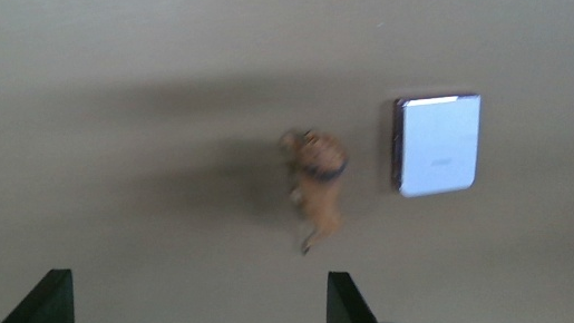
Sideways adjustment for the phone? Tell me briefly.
About 0.192 m right, I think.
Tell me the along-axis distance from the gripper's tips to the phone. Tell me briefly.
The phone: 0.215 m.
